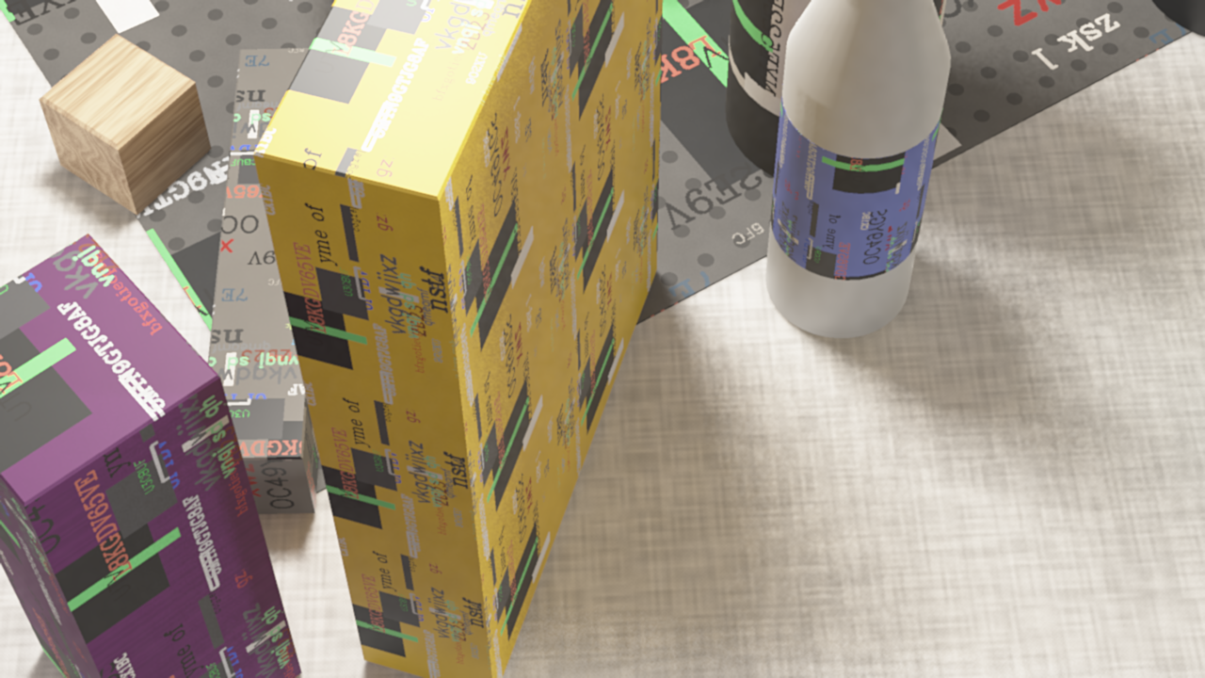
> When you look at this picture and think about how far things are from the camera, which would you say is nearer, the block @ <126, 123> or the box @ <126, 487>? Reply in plain English.
That's the box.
> When you look at this picture and think about how far things are from the camera, which would you say is nearer, the point at <978, 120> or the point at <334, 240>? Reply in plain English.
That's the point at <334, 240>.
> When you look at this picture and think about how far things are from the camera, which would you say is nearer, the point at <1110, 118> or the point at <56, 665>? Reply in plain English.
That's the point at <56, 665>.
> Measure the block @ <126, 123> to the box @ <126, 487>, straight line. Reply in plain English.
Just about 288 mm.
> Judging from the image, how far is the point at <662, 520> from the point at <1110, 118>? Reply in plain English.
I'd say 286 mm.
> Give me the direct distance from the point at <438, 637> to the point at <239, 245>. Reply in plain English.
That's roughly 193 mm.
> Estimate how far the point at <978, 120> lies from the point at <334, 240> in the physical scene. Reply in plain English.
444 mm or so.
> Check: the point at <438, 637> nearer than 2000 mm to camera?
yes
